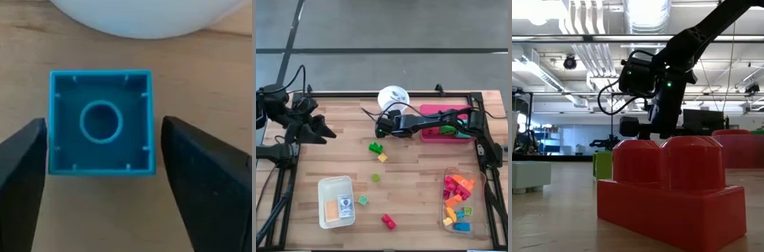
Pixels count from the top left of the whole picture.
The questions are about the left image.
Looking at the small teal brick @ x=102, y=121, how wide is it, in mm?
About 31 mm.
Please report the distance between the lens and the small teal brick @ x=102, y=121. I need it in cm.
Looks like 9.7 cm.
